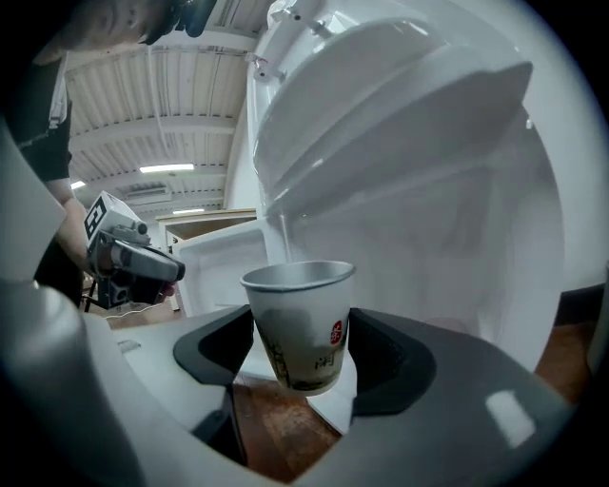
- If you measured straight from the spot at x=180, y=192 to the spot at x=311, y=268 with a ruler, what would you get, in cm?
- 599.9 centimetres or so.
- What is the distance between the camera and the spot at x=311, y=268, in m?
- Maybe 0.105 metres.
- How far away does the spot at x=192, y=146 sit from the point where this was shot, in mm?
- Maybe 2456 millimetres.
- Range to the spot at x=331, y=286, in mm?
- Somewhere near 62 millimetres.
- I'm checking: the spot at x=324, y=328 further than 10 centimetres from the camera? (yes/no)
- no
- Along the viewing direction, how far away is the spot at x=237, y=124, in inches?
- 78.5 inches, roughly.
